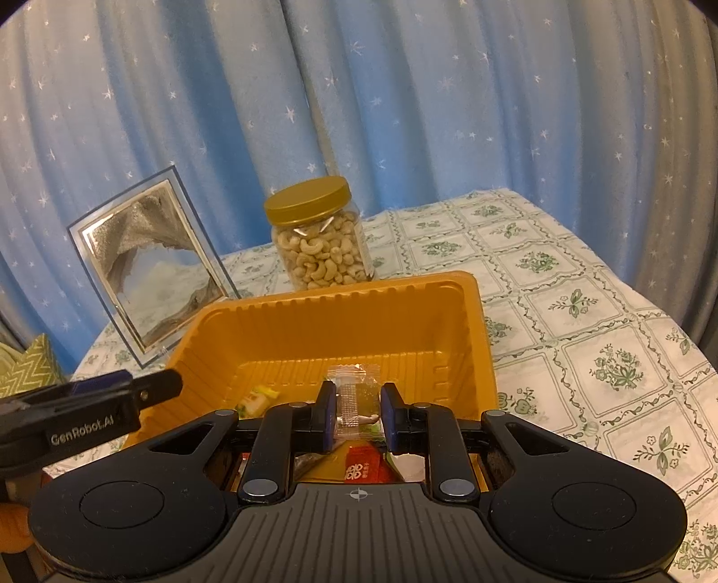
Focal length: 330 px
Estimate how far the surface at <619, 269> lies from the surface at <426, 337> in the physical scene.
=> 71.2 cm.
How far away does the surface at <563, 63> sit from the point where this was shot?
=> 46.3 cm.
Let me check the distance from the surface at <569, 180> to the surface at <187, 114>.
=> 84.2 cm.
